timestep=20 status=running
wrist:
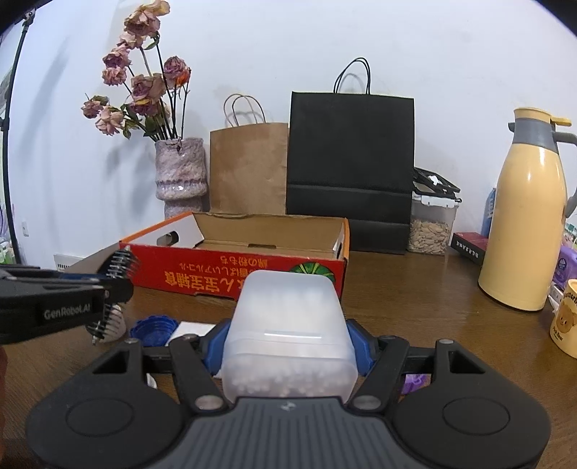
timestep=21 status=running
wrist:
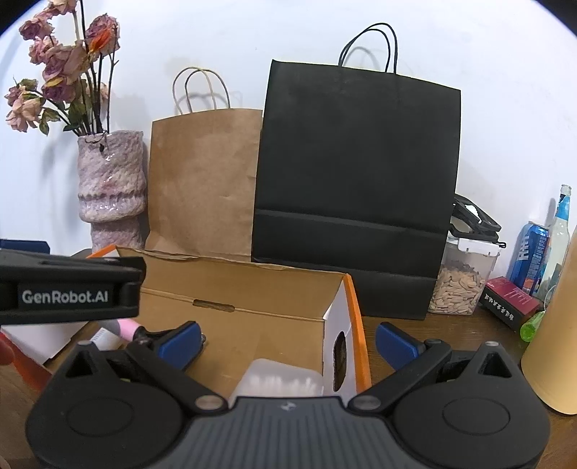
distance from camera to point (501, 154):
14 inches.
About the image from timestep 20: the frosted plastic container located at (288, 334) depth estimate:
4 inches.
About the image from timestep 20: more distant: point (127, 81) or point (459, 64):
Point (127, 81).
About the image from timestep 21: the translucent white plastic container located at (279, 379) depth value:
7 inches.
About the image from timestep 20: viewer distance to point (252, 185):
23 inches.
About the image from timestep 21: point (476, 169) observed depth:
14 inches.
